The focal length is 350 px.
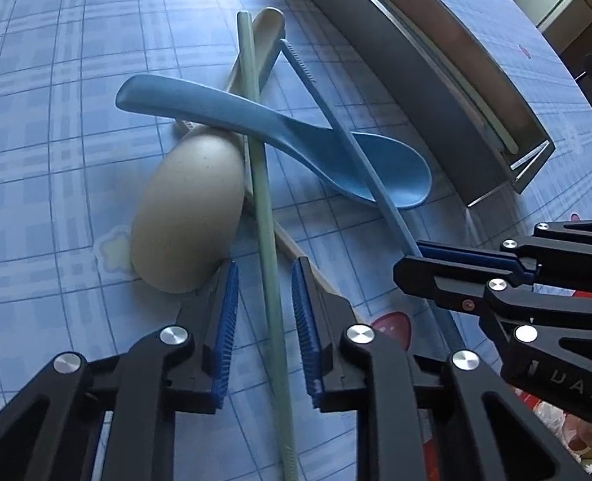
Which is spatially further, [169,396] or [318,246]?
[318,246]

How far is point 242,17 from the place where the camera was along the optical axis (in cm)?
14.4

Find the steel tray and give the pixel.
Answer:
[405, 26]

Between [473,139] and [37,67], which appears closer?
[37,67]

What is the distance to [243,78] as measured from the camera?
0.453ft

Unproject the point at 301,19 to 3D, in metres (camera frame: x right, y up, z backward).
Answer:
(0.007, 0.147, -0.200)

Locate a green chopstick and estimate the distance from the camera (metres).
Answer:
(264, 207), 0.129 metres

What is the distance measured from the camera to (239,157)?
0.406 ft

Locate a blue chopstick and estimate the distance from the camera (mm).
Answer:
[354,155], 147 mm

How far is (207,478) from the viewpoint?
106 millimetres

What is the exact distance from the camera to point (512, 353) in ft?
0.295

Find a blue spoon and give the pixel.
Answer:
(320, 144)

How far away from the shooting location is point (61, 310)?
105mm

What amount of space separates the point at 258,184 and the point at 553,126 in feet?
1.226

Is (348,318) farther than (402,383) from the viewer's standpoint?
Yes

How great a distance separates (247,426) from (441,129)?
0.181 meters

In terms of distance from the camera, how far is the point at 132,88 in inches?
4.25

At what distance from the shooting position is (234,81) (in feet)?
0.474

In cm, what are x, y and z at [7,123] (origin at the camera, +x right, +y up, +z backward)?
(-13.3, 4.9, -11.2)

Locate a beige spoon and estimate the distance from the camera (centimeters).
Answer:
(184, 212), 10.9 centimeters

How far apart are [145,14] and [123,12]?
0.046 ft

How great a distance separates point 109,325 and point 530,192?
29.2 cm
